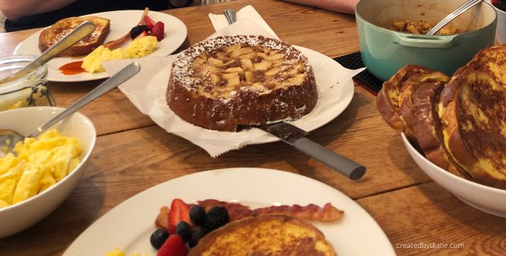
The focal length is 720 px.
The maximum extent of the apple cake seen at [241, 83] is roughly 207 mm.
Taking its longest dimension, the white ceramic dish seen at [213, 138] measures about 301 mm.
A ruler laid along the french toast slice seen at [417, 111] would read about 143 mm.
